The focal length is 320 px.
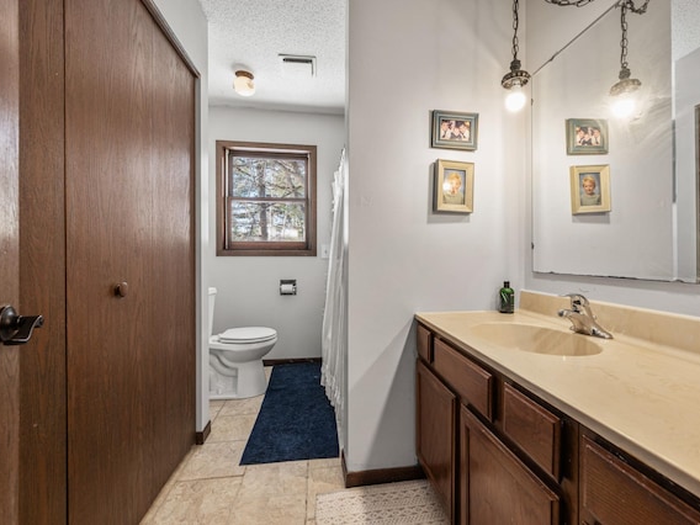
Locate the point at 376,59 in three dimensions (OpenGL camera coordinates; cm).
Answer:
(13, 97, -151)

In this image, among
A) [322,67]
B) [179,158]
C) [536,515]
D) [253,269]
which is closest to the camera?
[536,515]

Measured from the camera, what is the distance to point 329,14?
190cm

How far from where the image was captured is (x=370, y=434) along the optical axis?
1.52 meters

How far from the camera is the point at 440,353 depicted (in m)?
1.24

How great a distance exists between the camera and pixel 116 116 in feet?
3.81

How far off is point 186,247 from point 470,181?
1520mm

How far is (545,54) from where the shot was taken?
1.49 metres

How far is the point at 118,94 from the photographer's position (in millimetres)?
1173

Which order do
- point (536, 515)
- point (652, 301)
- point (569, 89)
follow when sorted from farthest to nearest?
point (569, 89)
point (652, 301)
point (536, 515)

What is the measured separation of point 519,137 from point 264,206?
7.66 feet

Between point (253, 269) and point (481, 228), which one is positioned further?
point (253, 269)

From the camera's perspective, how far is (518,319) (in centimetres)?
139

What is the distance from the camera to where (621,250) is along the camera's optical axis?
3.73 ft

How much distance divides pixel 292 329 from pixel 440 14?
8.69ft

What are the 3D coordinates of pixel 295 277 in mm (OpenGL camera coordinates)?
(-530, -148, -3112)

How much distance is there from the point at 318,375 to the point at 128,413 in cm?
175

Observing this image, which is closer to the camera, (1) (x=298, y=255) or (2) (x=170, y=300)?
(2) (x=170, y=300)

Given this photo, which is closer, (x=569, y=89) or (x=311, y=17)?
(x=569, y=89)

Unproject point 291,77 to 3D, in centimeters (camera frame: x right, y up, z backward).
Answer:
(-46, 148, -255)

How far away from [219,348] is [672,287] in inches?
97.4

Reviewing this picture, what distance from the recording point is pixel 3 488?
0.63m

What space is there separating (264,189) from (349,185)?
192 centimetres
